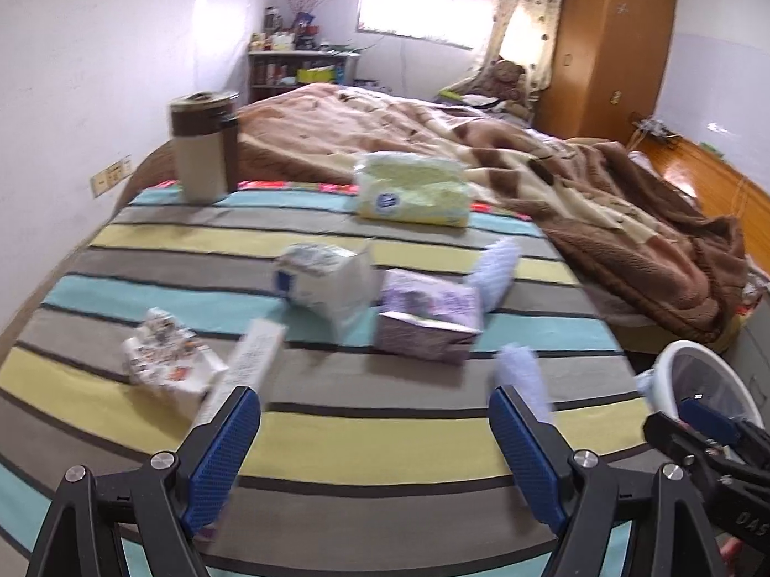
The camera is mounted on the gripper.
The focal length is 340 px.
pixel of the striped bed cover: 380,440
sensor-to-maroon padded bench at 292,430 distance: not in this picture
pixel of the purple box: 424,319
